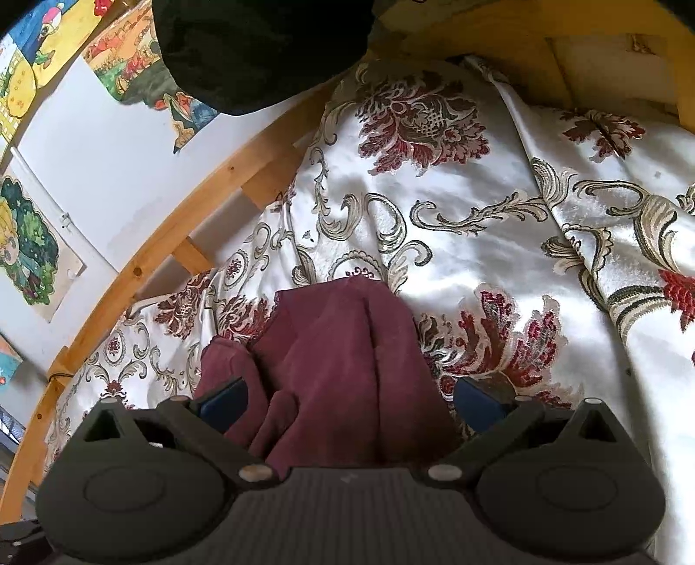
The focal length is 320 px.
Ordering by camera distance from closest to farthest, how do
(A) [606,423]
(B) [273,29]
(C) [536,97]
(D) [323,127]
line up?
(A) [606,423]
(B) [273,29]
(C) [536,97]
(D) [323,127]

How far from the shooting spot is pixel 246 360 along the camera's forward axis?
33.9 centimetres

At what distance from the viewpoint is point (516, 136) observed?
24.8cm

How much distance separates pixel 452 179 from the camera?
0.915 ft

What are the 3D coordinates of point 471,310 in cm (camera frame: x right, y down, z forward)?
(7.8, 0.5, 19.9)

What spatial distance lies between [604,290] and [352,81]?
41.0 centimetres

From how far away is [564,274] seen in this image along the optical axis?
15.5 centimetres

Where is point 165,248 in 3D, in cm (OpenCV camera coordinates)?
(-35.7, -10.2, 54.4)

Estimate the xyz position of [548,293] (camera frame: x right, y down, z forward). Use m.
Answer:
(0.110, -0.005, 0.156)

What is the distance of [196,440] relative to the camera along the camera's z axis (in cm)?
6.6

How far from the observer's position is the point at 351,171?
35.2 cm

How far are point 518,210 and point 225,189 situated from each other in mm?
480

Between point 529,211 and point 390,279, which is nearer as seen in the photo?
point 529,211

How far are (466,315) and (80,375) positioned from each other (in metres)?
0.734

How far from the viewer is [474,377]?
195 mm

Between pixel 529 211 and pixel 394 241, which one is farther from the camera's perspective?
pixel 394 241

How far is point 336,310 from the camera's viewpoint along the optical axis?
294mm

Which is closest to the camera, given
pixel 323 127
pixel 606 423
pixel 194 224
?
pixel 606 423

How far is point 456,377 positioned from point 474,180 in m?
0.179

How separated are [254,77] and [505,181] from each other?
0.265 metres

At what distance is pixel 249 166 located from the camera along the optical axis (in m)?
0.511

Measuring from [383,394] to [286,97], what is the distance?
33.4 cm

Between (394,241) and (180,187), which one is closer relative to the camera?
(394,241)
